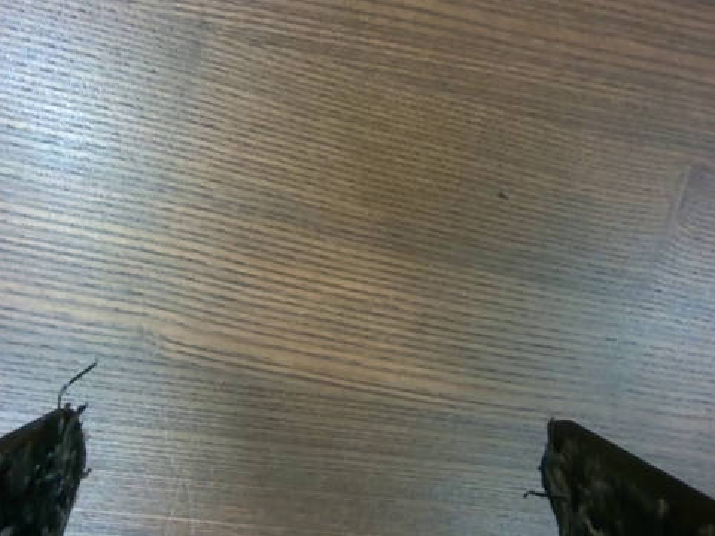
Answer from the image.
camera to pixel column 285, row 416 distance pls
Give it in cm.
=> Around 16.1 cm.
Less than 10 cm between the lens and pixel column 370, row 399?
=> nope
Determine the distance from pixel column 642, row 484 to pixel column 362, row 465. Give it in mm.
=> The distance is about 111 mm.
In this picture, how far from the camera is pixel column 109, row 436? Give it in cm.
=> Roughly 15.2 cm from the viewpoint.
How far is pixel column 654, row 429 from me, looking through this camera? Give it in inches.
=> Roughly 7.3 in from the viewpoint.
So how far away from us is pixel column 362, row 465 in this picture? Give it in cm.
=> Its depth is about 16.8 cm.
